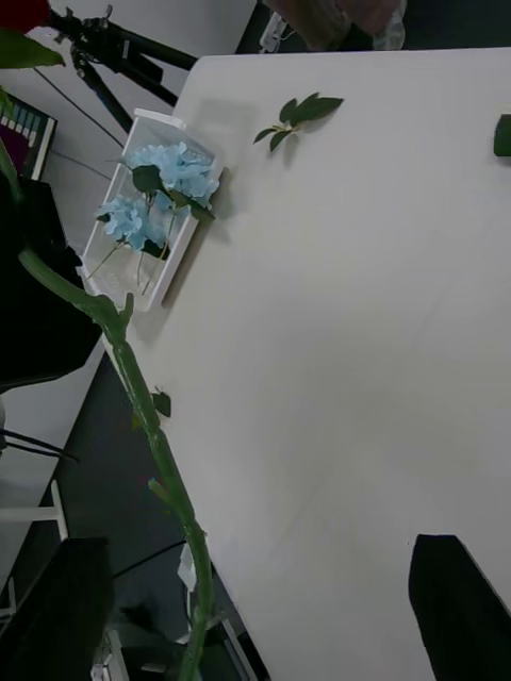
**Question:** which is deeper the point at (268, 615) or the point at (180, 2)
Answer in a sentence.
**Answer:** For the point at (268, 615) versus the point at (180, 2), the deeper object is the point at (180, 2).

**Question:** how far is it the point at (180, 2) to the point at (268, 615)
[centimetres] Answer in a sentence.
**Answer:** In the real scene, the point at (180, 2) and the point at (268, 615) are separated by 271.8 cm, point to point.

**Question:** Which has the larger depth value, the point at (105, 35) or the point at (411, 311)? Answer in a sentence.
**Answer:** Between the point at (411, 311) and the point at (105, 35), the one that lies farther from the camera is the point at (105, 35).

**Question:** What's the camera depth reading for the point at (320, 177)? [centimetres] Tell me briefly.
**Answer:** The point at (320, 177) is at a depth of 59.8 cm.

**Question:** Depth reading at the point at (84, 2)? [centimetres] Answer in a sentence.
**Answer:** Along the camera's viewing axis, the point at (84, 2) is 194.5 cm out.

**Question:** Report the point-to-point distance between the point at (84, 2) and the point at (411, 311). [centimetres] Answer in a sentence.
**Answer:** distance from the point at (84, 2) to the point at (411, 311) is roughly 236.2 cm

